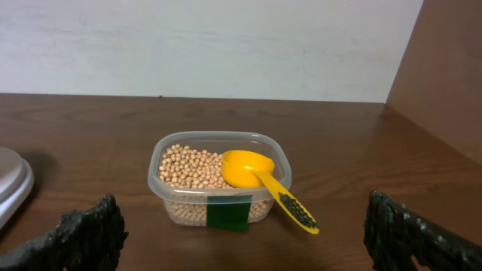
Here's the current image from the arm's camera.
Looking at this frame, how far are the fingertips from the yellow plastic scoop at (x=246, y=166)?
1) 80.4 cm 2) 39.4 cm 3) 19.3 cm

3)

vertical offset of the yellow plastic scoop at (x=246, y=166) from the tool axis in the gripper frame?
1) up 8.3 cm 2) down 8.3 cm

2)

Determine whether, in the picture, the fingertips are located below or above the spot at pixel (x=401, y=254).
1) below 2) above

2)

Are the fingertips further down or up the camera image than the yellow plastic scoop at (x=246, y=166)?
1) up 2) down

2)

